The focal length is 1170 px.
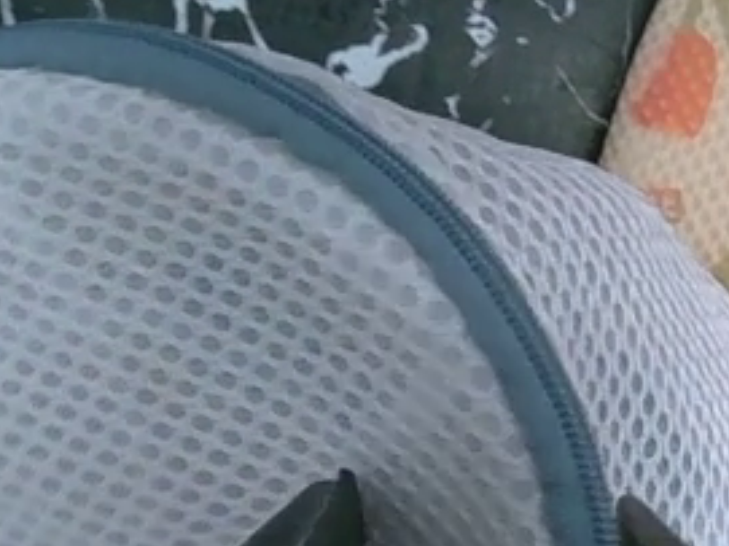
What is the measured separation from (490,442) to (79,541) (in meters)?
0.062

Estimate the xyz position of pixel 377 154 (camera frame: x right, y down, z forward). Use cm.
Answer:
(0.2, -1.2, 12.5)

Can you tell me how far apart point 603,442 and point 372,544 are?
0.030m

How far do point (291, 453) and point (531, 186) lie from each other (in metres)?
0.046

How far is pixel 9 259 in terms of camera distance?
148mm

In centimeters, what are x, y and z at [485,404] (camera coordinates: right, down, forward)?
(1.3, 1.4, 12.1)

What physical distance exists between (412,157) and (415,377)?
0.079ft

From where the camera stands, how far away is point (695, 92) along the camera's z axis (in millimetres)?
219

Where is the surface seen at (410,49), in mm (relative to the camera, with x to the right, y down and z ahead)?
(11, -48, 259)

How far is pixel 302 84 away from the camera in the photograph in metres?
0.131

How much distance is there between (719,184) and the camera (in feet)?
0.709

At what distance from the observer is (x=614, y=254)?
0.155 meters

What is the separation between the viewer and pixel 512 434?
120mm

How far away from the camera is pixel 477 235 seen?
125 mm

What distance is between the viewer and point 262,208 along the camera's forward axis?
13.0 centimetres

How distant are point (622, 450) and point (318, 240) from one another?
4.4 centimetres

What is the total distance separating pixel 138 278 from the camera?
5.53 inches

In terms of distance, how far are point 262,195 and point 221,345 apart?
1.9 centimetres
